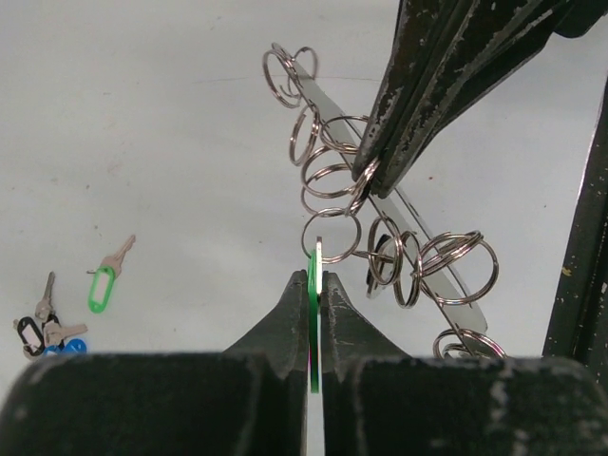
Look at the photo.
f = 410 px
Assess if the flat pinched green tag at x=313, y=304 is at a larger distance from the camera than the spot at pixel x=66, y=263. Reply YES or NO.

NO

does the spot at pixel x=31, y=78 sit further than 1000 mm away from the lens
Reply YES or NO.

NO

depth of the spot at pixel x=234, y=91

About 396 mm

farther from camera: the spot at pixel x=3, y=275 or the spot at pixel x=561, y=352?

The spot at pixel x=3, y=275

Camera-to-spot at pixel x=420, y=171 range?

About 325 mm

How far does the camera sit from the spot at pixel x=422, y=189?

About 322 mm

